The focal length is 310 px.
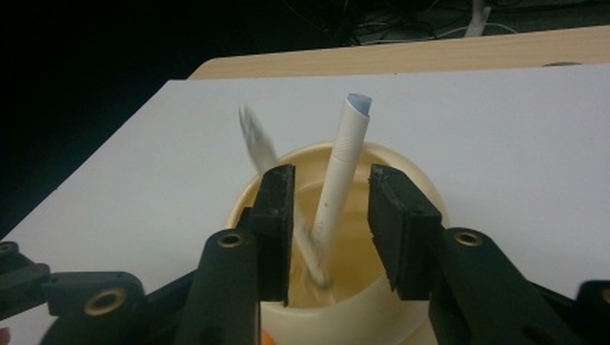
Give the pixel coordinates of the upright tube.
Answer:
(338,178)

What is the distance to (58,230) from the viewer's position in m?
0.361

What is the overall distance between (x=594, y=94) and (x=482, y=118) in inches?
3.04

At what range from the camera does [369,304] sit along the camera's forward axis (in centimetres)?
8.3

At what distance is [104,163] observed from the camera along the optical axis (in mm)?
433

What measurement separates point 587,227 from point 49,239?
49.1cm

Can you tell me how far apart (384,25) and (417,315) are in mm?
1778

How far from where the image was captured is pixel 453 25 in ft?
4.674

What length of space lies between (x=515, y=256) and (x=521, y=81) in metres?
0.168

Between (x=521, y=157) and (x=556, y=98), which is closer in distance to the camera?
(x=521, y=157)

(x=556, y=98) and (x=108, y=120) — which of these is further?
(x=108, y=120)

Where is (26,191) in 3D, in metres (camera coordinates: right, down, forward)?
(-0.496, 0.036, 0.554)

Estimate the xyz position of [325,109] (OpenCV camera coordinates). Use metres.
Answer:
(0.023, -0.067, 0.339)

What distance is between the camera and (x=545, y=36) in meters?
0.328

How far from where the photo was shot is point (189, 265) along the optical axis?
26.3cm

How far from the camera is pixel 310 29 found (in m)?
1.441

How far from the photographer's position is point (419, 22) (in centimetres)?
153.5

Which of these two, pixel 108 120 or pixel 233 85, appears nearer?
pixel 233 85
